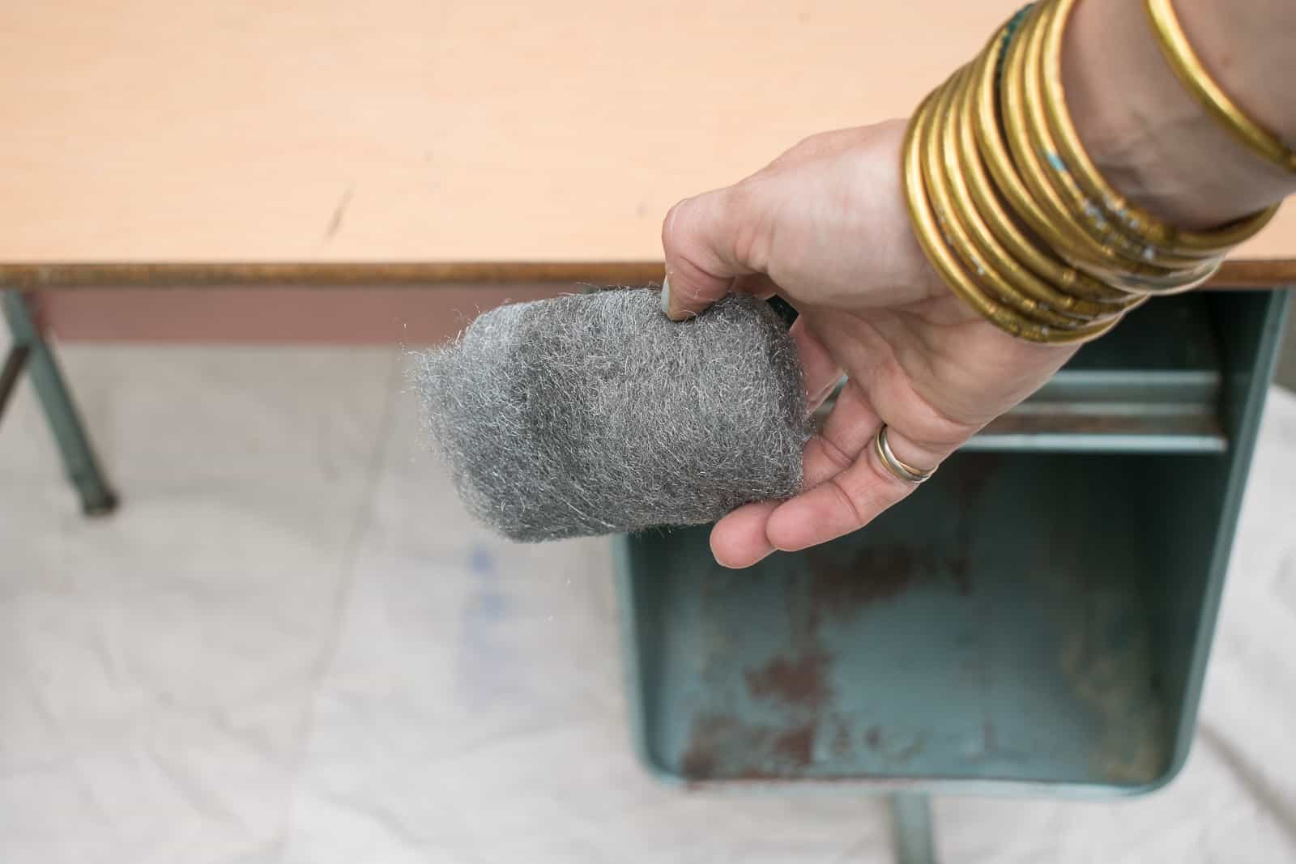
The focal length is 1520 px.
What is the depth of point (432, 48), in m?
0.466
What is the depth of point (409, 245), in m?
0.410
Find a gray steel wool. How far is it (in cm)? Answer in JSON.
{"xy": [617, 414], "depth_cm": 36.2}
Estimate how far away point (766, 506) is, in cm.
38.0
